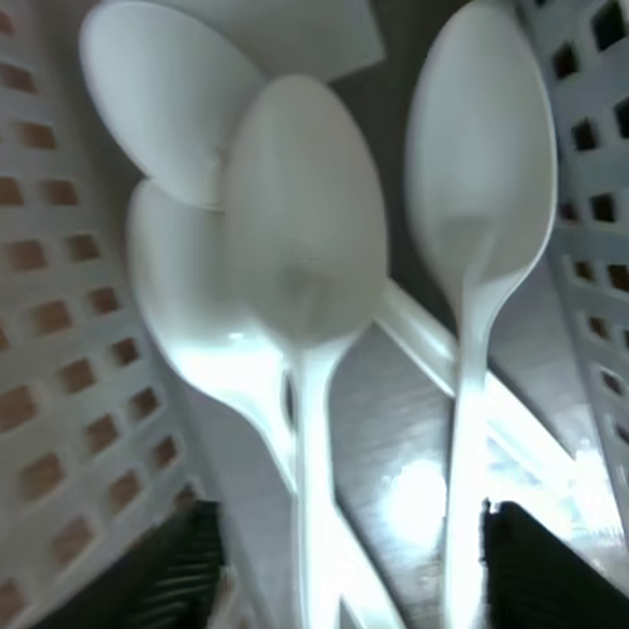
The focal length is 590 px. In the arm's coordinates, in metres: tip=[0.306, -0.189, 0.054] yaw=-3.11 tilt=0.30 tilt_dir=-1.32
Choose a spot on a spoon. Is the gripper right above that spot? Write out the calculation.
Spoon: pixel (482, 145)
Spot straight below the gripper: (357, 415)
Offset right in the image ≈ 0.027 m
Offset up in the image ≈ 0.068 m
Image right, in the arm's axes = (cos(yaw), sin(yaw)) = (cos(-3.11), sin(-3.11)) = (-1.000, -0.032)
Image up, in the arm's axes = (-sin(yaw), cos(yaw)) = (0.032, -1.000)
Move = offset right · image right + offset up · image up = 0.027 · (-1.000, -0.032) + 0.068 · (0.032, -1.000) = (-0.025, -0.069) m
Goal = tip + move = (0.306, -0.189) + (-0.025, -0.069) = (0.281, -0.258) m
Distance to move = √((-0.025)² + (-0.069)²) = 0.073 m
Lined up (within 0.02 m)? 0.073 ≥ 0.02, so no
